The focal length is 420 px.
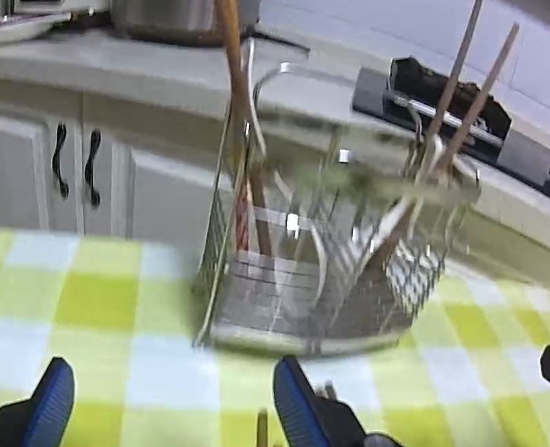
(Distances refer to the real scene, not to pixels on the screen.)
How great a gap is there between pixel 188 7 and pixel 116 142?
11.02 inches

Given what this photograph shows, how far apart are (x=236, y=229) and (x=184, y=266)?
0.132 metres

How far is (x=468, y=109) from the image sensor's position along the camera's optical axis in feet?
2.000

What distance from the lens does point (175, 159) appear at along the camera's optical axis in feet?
1.816

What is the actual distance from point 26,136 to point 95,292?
458mm

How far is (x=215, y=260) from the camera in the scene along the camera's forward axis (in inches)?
9.34

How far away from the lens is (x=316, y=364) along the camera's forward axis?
279 millimetres

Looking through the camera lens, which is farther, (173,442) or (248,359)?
(248,359)

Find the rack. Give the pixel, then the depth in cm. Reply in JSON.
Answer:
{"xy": [283, 277], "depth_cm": 23.1}

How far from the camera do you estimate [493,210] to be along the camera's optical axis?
17.40 inches

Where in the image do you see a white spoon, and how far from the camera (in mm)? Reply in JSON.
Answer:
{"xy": [396, 224], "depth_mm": 226}

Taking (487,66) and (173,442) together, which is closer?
(173,442)

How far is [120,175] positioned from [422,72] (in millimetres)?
505

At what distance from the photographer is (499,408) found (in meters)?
0.283

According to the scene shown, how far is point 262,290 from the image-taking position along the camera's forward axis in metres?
0.235

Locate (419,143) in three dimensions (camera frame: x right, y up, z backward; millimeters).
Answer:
(109, 59, -292)

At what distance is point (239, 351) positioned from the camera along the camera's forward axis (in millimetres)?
271

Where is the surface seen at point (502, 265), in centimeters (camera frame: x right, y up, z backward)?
(31.0, -4.6, -49.7)

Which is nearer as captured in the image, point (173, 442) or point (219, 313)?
point (173, 442)
